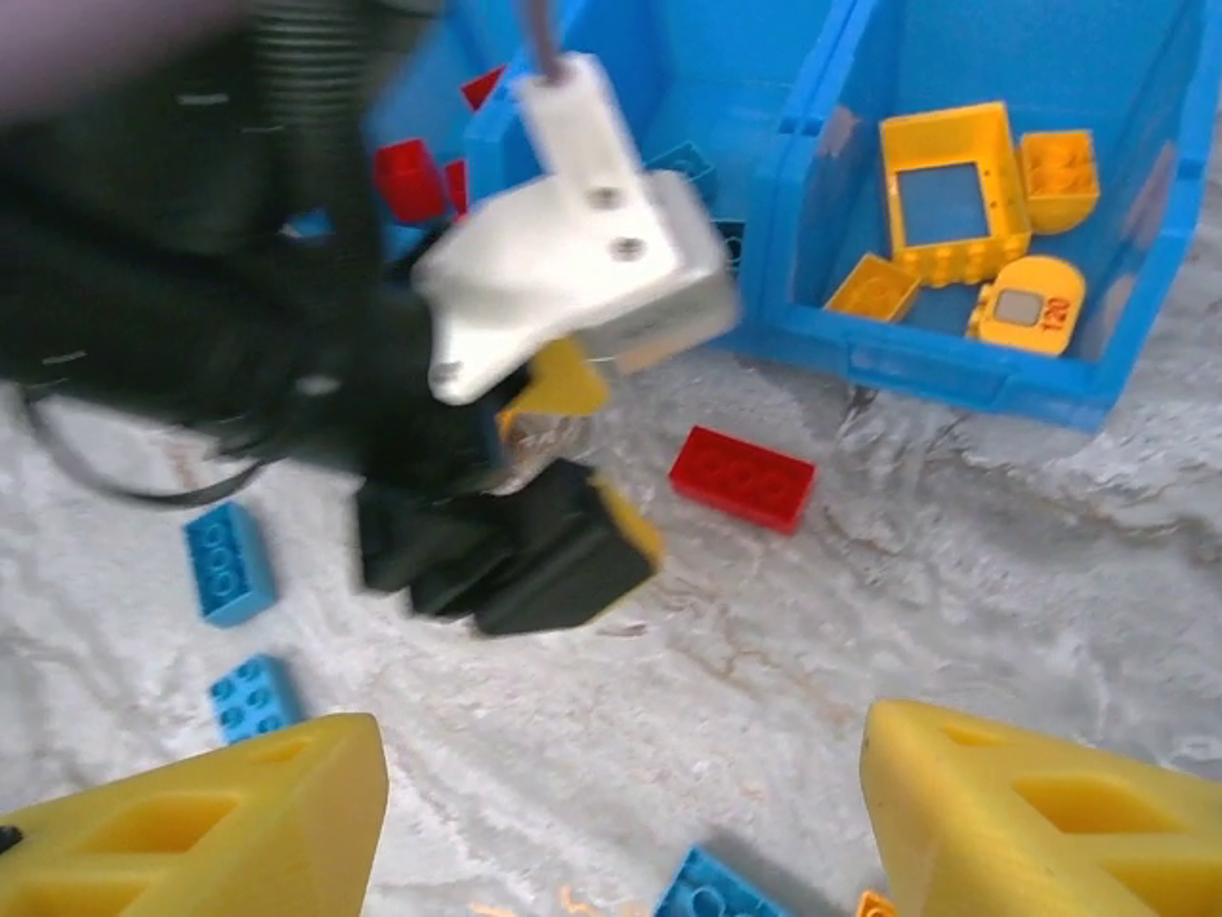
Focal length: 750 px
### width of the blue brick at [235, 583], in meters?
0.037

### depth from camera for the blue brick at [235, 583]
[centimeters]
39.5

